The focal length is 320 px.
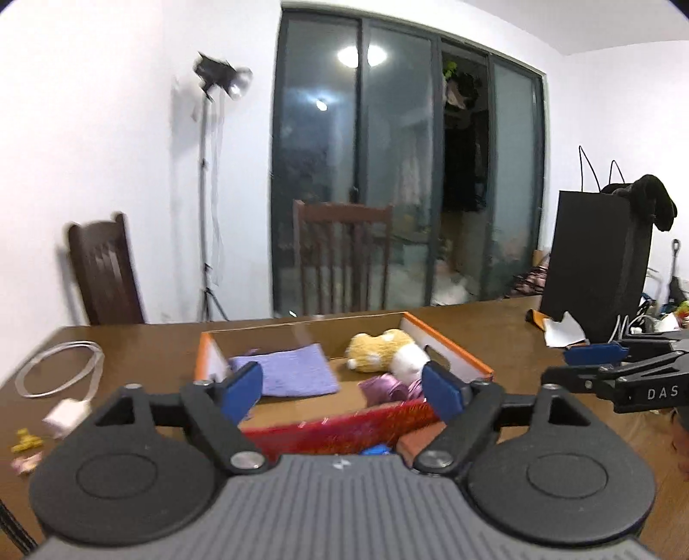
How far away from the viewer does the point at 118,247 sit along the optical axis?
873 mm

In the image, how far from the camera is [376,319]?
0.531 metres

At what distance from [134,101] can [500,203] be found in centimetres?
255.8

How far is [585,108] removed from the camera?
6.793 feet

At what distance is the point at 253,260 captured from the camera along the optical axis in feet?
6.281

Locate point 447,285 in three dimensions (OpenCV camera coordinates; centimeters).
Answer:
(91.0, -2.4, 269.9)

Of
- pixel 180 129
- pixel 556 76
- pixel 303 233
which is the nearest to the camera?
pixel 303 233

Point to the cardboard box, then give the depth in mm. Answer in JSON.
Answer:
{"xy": [448, 347], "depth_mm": 428}

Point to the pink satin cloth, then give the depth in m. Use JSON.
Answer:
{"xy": [390, 387], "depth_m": 0.319}

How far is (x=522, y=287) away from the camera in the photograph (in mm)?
2110

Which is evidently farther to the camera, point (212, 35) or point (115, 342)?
point (212, 35)

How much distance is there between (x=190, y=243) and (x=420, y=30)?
220.0 cm

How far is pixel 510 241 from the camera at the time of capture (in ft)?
8.179

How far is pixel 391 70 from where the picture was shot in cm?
186.0

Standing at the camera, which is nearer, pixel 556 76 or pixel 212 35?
pixel 212 35

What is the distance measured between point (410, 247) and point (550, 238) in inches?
54.05

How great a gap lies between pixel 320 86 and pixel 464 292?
2093 millimetres

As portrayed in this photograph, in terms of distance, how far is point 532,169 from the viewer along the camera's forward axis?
233.6 cm

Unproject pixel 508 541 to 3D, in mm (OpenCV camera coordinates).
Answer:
(27, 41, 35)
